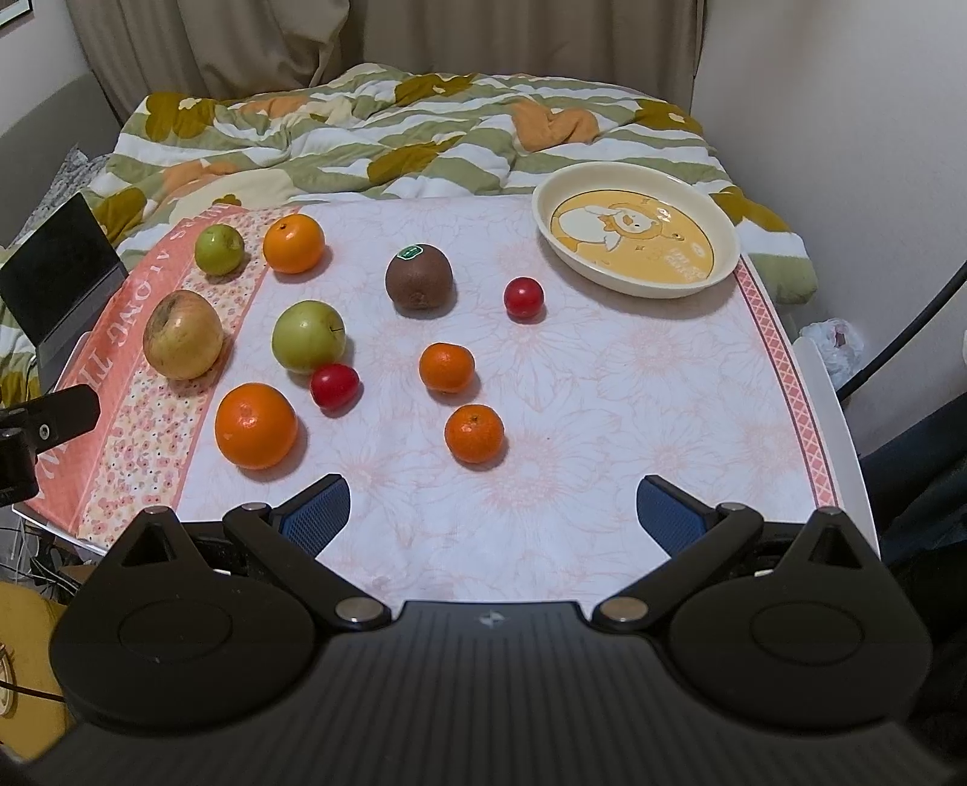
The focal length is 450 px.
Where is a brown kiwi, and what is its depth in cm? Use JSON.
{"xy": [419, 279], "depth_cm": 33.3}
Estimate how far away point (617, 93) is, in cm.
108.4
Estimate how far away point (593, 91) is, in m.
1.099
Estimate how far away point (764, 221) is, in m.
0.576
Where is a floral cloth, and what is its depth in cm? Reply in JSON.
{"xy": [605, 393], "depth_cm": 31.3}
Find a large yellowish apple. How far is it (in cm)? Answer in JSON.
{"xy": [183, 334], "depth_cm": 28.1}
